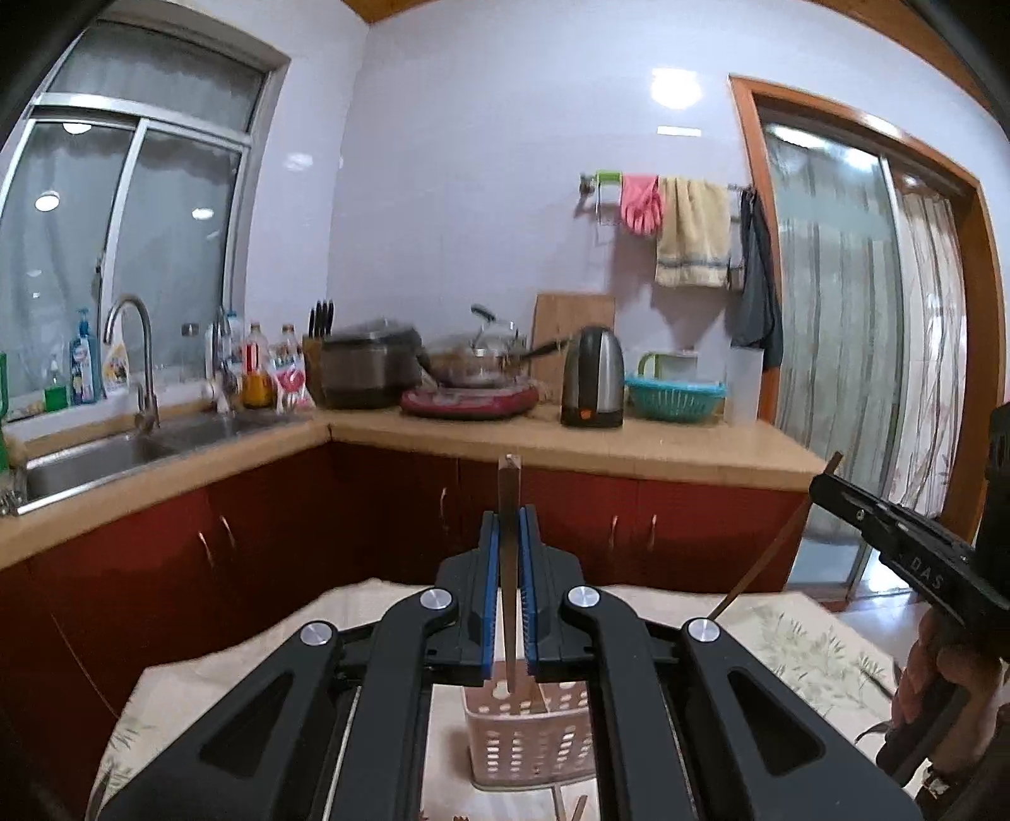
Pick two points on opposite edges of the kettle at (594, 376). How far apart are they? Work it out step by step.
Actual span ≈ 13.9 cm
Opposite edges: (563, 375), (624, 377)
Span in pixels = √((624 - 563)² + (377 - 375)²) = 61 px
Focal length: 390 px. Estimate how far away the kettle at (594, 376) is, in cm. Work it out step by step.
Depth = focal length × actual span / span in pixels = 390 × 13.9 / 61 = 88.9 cm
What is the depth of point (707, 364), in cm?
109.6
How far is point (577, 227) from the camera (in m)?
1.14
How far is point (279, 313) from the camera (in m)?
1.27
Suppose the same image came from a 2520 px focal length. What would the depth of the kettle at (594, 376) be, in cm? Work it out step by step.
Depth = focal length × actual span / span in pixels = 2520 × 13.9 / 61 = 574.2 cm
